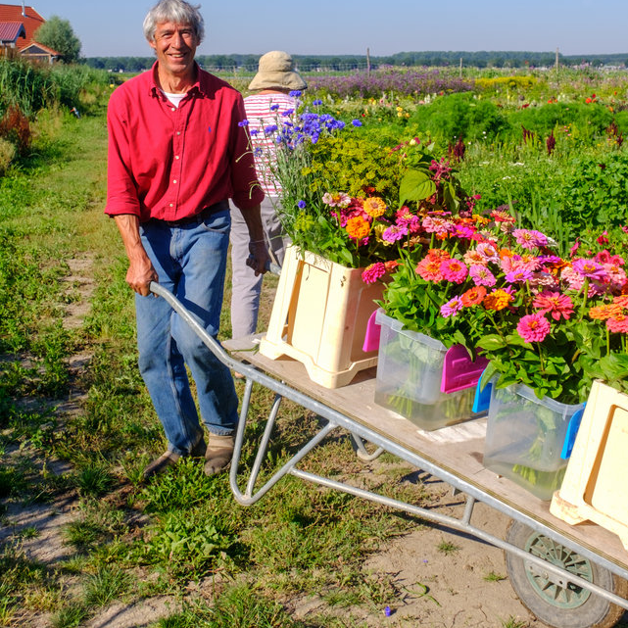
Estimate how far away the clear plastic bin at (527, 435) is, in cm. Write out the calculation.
Edges: (573, 404), (542, 499)
Physical size ≈ 27.0 cm
Size in pixels = sqrt((573 - 542)^2 + (499 - 404)^2) = 100 px
Focal length ≈ 830 px
Distance = focal length * physical size / size in pixels = 830 * 27.0 / 100 = 224.1 cm
